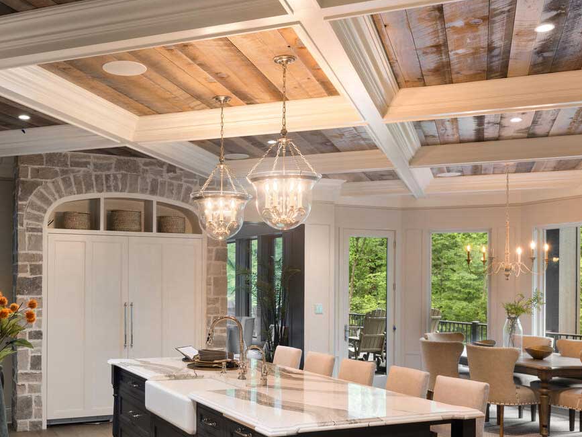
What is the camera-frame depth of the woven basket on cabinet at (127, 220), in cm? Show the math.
Edge pixels: (108, 220), (142, 221)
True size across the view ≈ 36.2 cm
Size in the image = sqrt((142 - 108)^2 + (221 - 220)^2) = 34 px
Focal length ≈ 640 px
Distance from the camera = focal length * true size / size in the image = 640 * 36.2 / 34 = 681.4 cm
